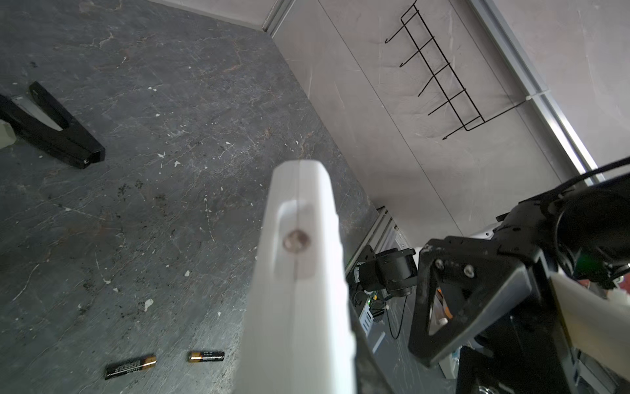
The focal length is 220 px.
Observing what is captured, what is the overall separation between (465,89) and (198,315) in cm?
73.7

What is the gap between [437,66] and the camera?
1.940 feet

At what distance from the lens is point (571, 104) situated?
488 mm

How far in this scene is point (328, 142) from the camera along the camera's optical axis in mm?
727

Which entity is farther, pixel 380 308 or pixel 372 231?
pixel 372 231

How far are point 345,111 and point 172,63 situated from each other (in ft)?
1.67

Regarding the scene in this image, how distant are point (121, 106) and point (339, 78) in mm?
594

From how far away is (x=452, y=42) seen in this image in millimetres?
561

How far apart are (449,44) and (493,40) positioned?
9.0cm

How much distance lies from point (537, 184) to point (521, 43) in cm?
31.9

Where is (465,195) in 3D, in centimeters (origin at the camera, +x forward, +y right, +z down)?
(65.3, 44.8, 2.6)

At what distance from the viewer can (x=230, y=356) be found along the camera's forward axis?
1.025ft

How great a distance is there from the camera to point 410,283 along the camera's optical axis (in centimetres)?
43.2

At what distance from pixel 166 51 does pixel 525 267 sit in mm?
614

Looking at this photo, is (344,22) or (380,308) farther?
(344,22)

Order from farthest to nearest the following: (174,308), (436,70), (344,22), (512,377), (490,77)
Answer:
(344,22)
(436,70)
(490,77)
(174,308)
(512,377)

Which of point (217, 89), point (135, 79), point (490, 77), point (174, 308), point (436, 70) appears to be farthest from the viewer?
point (436, 70)

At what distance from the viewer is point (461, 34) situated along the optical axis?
1.792 ft

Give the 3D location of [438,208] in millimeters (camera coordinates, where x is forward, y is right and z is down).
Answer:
(707, 396, 65)

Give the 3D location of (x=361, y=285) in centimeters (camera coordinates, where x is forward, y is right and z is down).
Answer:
(52.4, 11.1, 22.0)

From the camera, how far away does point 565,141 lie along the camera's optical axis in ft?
1.62

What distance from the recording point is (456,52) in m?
0.56

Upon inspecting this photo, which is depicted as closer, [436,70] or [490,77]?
[490,77]
